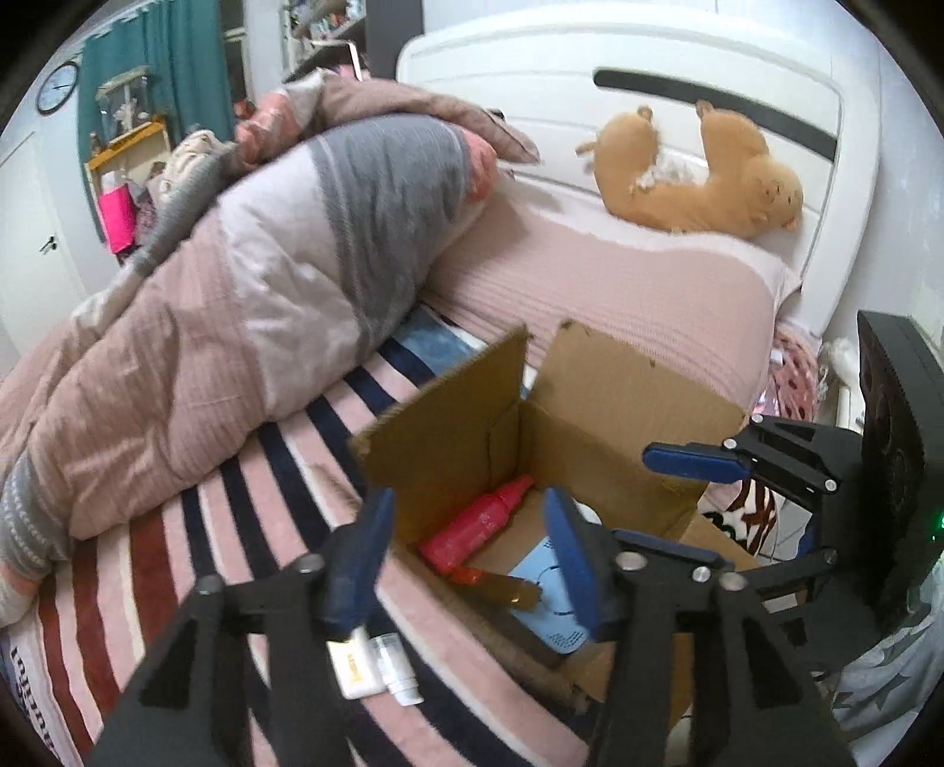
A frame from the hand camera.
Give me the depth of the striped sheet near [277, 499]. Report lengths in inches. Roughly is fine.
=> 13in
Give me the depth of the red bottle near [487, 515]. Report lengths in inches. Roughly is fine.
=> 11in
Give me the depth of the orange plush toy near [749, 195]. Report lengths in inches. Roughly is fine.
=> 15in
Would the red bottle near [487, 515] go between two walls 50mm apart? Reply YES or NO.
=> YES
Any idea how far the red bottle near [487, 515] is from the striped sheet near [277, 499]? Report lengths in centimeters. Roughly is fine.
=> 22cm
